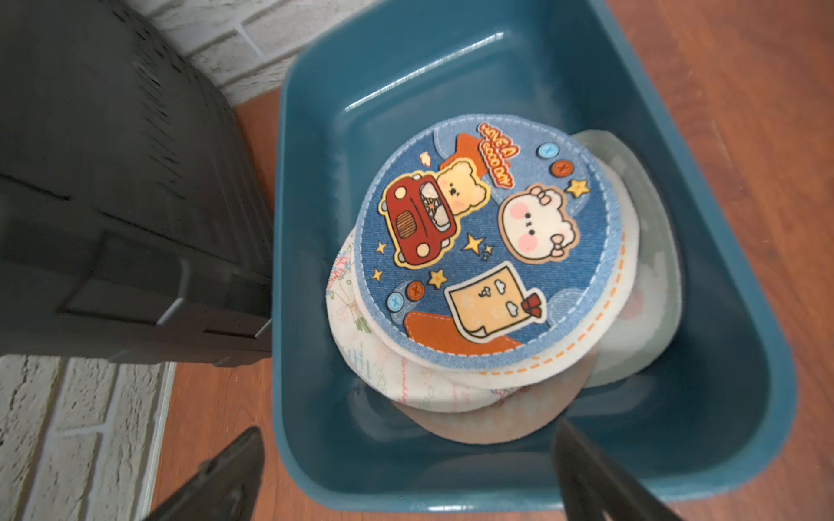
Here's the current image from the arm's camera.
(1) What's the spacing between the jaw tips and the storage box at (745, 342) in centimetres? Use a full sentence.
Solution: The gap from the gripper tips to the storage box at (745, 342) is around 14.5 cm.
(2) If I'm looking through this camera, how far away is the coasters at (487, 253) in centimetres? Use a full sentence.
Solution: The distance from the camera to the coasters at (487, 253) is 19.7 cm.
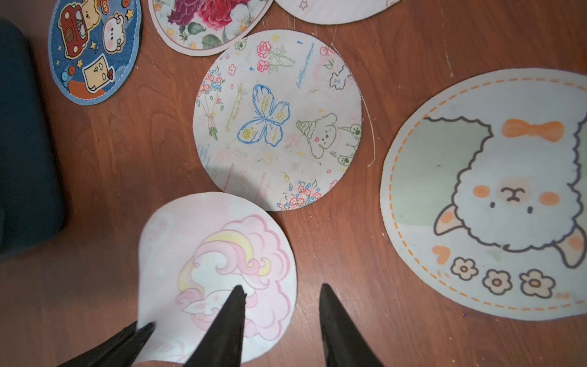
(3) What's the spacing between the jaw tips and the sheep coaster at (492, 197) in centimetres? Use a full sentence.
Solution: The gap from the gripper tips to the sheep coaster at (492, 197) is around 18.1 cm.
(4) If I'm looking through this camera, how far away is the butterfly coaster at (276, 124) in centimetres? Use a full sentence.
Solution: The distance from the camera to the butterfly coaster at (276, 124) is 20.9 cm.
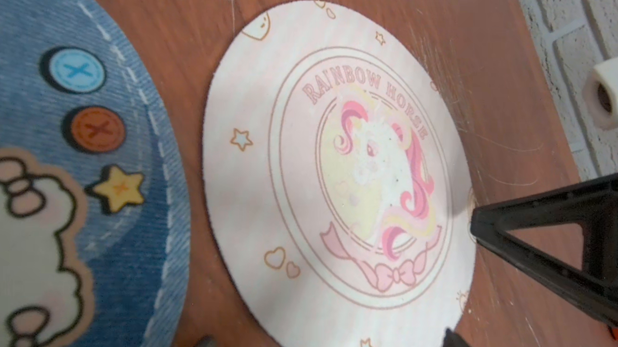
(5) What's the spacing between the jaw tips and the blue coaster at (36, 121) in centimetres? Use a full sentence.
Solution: The gap from the gripper tips to the blue coaster at (36, 121) is around 10.3 cm.
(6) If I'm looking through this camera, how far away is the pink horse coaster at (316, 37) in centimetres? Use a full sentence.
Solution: The distance from the camera to the pink horse coaster at (316, 37) is 16.3 cm.
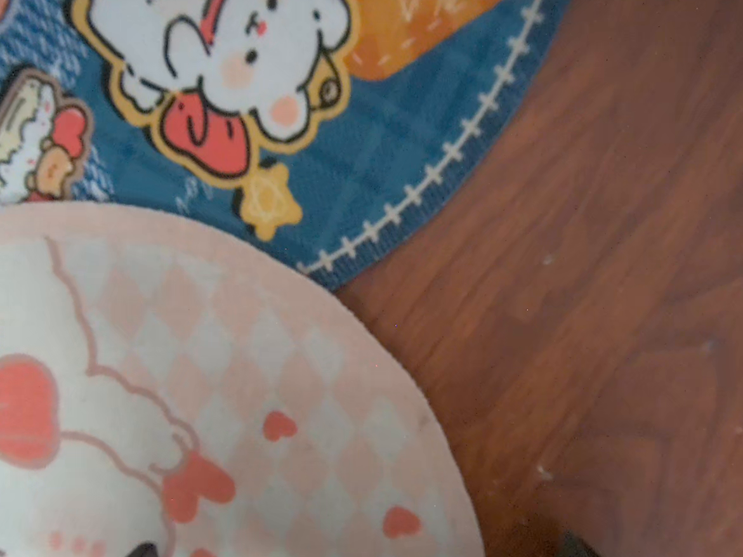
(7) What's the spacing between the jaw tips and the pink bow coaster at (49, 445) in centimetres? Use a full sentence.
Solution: The gap from the gripper tips to the pink bow coaster at (49, 445) is around 7.8 cm.
